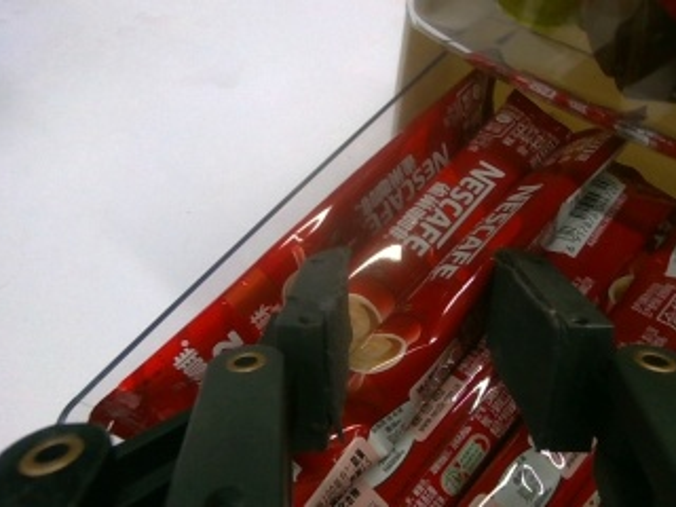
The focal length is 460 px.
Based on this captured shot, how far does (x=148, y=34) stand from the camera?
0.316 metres

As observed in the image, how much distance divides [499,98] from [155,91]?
206 mm

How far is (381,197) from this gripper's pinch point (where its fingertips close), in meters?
0.026

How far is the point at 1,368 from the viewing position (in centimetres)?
16.6

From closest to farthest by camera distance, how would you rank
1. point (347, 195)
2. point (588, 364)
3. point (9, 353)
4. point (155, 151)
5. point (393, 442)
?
point (588, 364) → point (393, 442) → point (347, 195) → point (9, 353) → point (155, 151)

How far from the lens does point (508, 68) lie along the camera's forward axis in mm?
96

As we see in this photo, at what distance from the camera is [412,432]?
0.094 meters

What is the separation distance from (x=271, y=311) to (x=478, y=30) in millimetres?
80

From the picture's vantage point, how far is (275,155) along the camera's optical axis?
0.785ft

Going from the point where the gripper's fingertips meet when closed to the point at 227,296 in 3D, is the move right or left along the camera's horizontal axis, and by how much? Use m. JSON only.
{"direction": "left", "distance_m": 0.044}

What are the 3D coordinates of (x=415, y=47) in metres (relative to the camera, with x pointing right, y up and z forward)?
(0.020, 0.054, 0.119)

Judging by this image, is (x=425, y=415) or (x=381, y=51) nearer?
(x=425, y=415)

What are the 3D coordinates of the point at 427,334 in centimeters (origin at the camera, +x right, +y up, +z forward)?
(1.9, -1.7, 9.6)

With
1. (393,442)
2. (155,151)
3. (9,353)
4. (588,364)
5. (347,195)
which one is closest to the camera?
(588,364)

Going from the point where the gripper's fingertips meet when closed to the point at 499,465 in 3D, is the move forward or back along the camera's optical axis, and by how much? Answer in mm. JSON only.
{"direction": "back", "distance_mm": 24}

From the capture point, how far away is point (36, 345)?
0.172m

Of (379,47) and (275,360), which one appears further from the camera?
(379,47)

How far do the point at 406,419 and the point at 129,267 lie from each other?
0.469 feet

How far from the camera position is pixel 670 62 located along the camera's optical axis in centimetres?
7.1

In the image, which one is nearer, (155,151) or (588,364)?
(588,364)

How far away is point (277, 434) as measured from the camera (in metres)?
0.054

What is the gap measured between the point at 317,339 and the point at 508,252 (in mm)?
55

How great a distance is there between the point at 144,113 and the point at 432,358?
230mm

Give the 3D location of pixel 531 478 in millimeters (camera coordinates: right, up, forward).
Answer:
(37, -43, 85)

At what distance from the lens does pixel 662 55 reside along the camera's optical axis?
71mm

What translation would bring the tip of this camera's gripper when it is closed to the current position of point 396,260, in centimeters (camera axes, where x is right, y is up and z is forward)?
(-0.4, 0.5, 0.6)

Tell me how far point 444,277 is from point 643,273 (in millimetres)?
53
